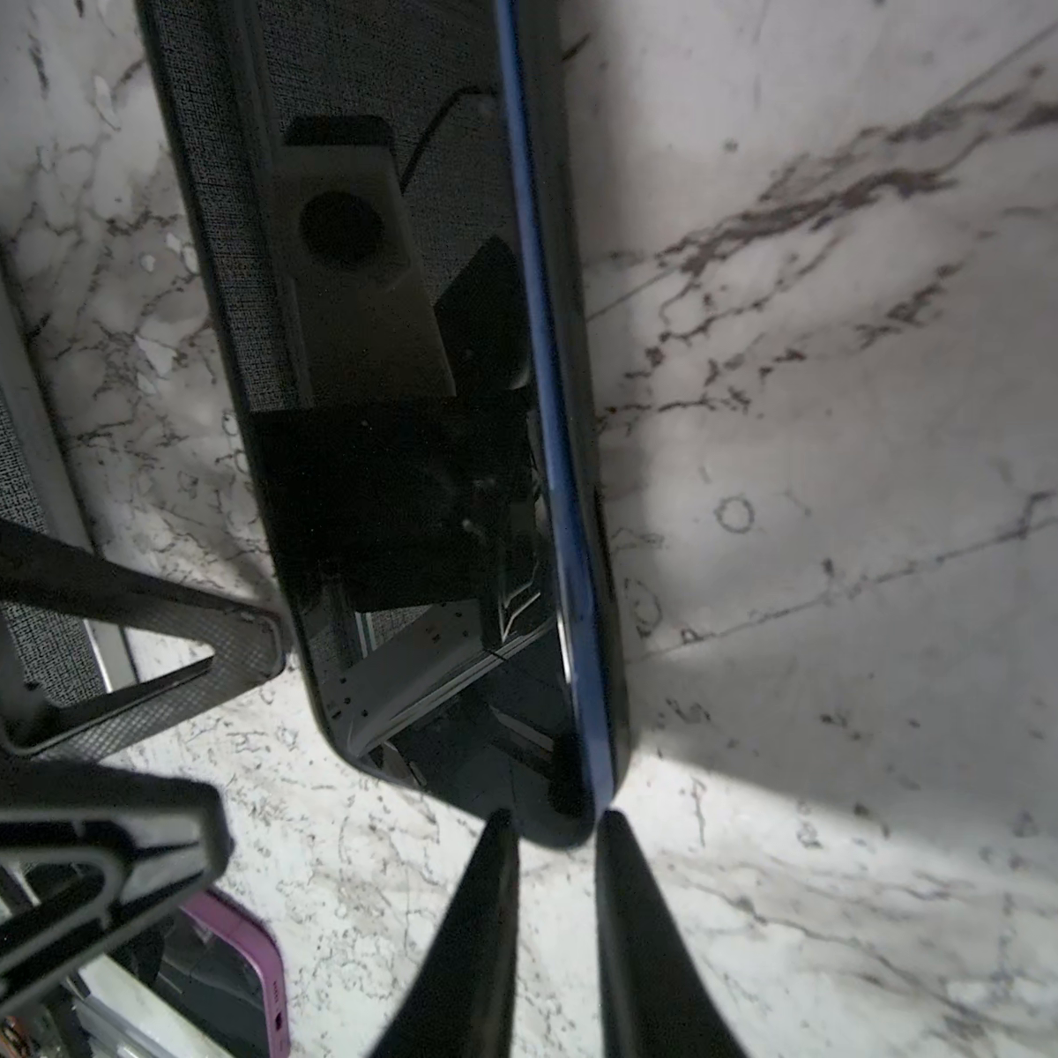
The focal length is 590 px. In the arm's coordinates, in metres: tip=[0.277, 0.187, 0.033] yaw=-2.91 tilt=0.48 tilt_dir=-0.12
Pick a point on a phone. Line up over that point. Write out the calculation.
Phone: pixel (444, 494)
Spot straight below the gripper: (585, 788)
Error right in the image ≈ -0.027 m
Error up in the image ≈ 0.047 m
Image right, in the arm's axes = (cos(yaw), sin(yaw)) = (cos(-2.91), sin(-2.91)) = (-0.973, -0.230)
Image up, in the arm's axes = (-sin(yaw), cos(yaw)) = (0.230, -0.973)
Move = error right × image right + error up × image up = -0.027 × (-0.973, -0.230) + 0.047 × (0.230, -0.973) = (0.037, -0.040) m
Goal = tip + move = (0.277, 0.187) + (0.037, -0.040) = (0.314, 0.147) m
Distance to move = √(0.037² + (-0.040)²) = 0.054 m
Already lined up (within 0.02 m)? 0.054 ≥ 0.02, so no
